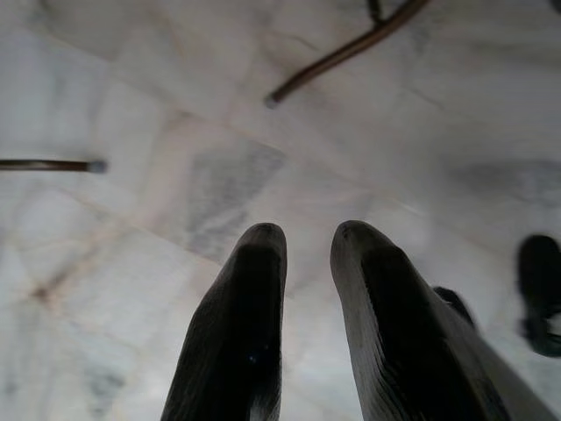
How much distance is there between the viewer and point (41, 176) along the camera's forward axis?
0.821m

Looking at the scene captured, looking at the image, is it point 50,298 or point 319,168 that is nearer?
point 319,168

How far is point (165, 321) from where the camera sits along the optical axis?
29.02 inches

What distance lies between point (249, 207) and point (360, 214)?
0.697 feet

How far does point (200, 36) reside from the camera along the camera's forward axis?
799mm

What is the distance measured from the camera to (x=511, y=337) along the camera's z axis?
609 mm

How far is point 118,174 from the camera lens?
0.787 meters

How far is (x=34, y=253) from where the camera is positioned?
0.809 meters

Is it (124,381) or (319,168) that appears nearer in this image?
(319,168)

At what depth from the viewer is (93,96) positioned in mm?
813

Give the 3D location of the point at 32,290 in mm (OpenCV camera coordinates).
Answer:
(-568, 183, 806)

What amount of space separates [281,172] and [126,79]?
433 mm

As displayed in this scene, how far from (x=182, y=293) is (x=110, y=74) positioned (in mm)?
520

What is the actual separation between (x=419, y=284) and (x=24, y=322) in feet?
3.250

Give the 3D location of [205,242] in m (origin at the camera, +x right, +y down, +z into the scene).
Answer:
(-0.156, 0.065, 0.717)

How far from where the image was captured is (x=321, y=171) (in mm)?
676

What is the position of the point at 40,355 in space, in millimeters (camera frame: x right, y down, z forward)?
(-545, 327, 799)

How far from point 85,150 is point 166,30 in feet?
1.080

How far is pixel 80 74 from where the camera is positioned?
2.686 ft

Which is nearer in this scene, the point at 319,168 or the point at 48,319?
the point at 319,168

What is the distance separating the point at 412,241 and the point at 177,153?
0.506m
